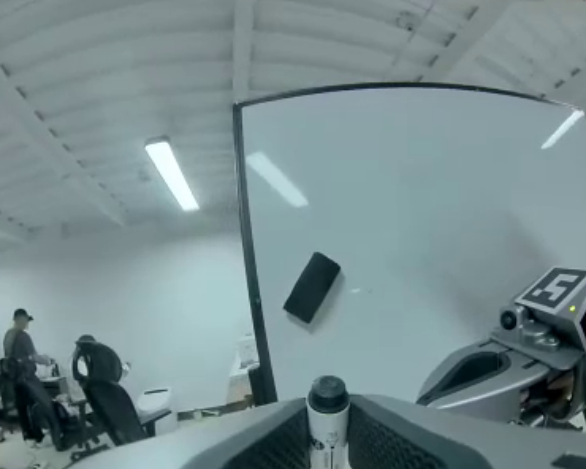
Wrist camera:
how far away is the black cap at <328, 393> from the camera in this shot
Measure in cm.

8.7 cm

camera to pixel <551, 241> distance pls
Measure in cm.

36.2 cm

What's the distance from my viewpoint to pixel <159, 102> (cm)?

178.7 cm

